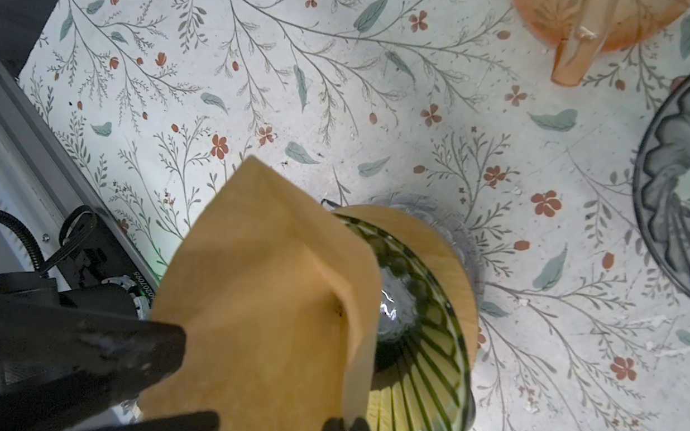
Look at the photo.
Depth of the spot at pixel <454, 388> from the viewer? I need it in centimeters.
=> 10.8 cm
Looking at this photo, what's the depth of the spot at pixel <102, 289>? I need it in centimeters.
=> 33.6 cm
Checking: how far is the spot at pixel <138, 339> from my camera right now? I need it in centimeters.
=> 8.7 cm
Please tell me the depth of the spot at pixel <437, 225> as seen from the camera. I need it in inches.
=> 10.4 in
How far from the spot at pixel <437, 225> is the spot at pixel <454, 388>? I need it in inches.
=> 6.5 in
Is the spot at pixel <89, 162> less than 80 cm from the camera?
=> Yep
